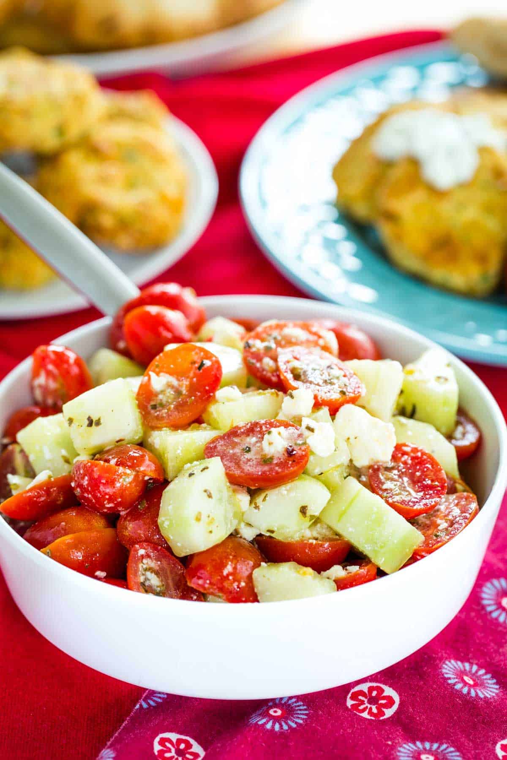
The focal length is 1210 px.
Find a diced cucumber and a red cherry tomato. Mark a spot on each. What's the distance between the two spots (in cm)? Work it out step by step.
Diced cucumber: at (371, 525), depth ≈ 34.7 cm
Red cherry tomato: at (254, 457), depth ≈ 35.2 cm
Difference in the image plane ≈ 3.9 cm
Depth difference = 35.2 - 34.7 = 0.5 cm
Distance = √(difference in the image plane² + depth difference²) = √(3.9² + 0.5²) = 3.9 cm
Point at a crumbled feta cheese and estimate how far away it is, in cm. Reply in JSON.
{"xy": [365, 435], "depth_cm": 36.2}
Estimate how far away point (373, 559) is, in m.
0.35
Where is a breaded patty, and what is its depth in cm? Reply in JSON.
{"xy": [119, 185], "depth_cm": 56.8}
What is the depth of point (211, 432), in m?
0.37
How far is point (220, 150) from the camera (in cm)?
67.1
